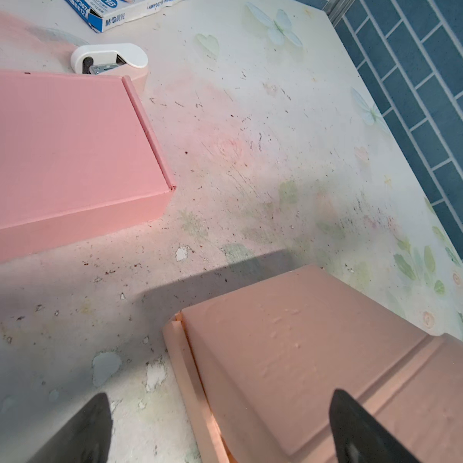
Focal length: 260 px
Determine the axial distance between the fingertips and the finished pink box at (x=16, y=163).
=> Approx. 10.3 cm
Tell me whether the hand should shift up or down, as the wrist camera sees it, to point at the finished pink box.
=> Up
Do you need to move left to be aligned with the finished pink box? Write 1 for yes and 0 for no.
=> 1
